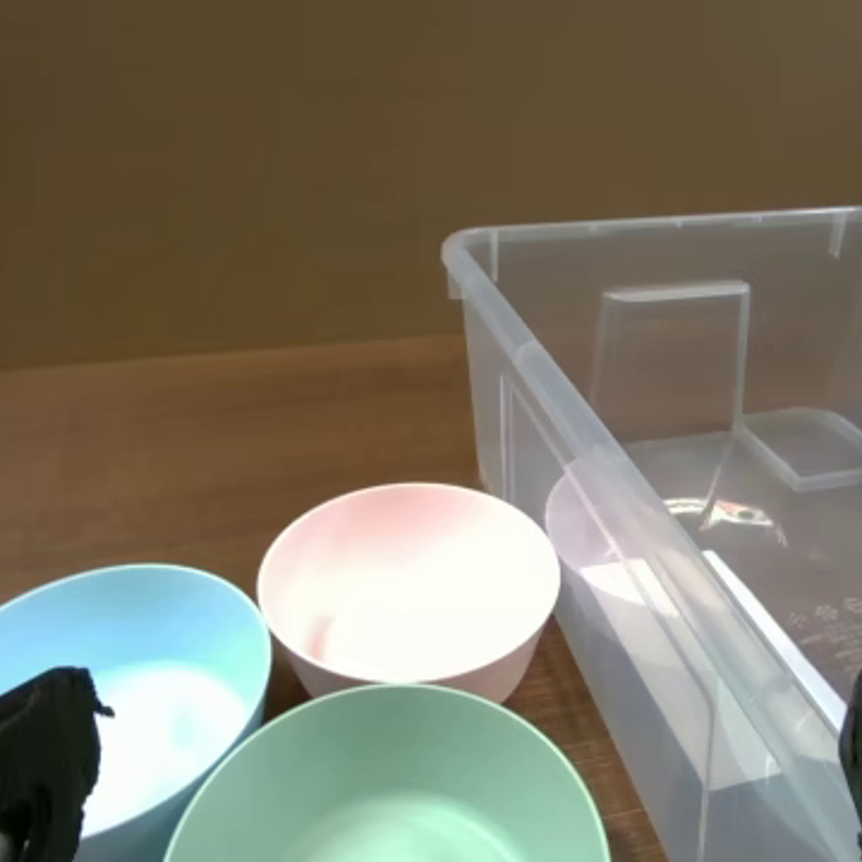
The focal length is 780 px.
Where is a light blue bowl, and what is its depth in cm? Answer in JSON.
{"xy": [152, 623], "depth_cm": 31.3}
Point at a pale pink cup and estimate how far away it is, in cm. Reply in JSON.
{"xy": [408, 585], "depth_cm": 35.7}
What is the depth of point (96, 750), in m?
0.10
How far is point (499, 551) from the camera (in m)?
0.34
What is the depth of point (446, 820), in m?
0.26
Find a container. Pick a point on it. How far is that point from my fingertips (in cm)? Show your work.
Where the fingertips would meet: at (469, 709), depth: about 9.5 cm
Container: at (396, 774), depth: about 26.0 cm
Ahead = object depth - fingertip depth = 26.0 - 9.5 = 16.5 cm
Right of the fingertips: about -2.6 cm
Down from the fingertips: about 8.1 cm
Straight-line distance = sqrt(ahead^2 + right^2 + down^2) = sqrt(16.5^2 + (-2.6)^2 + 8.1^2) = 18.6 cm
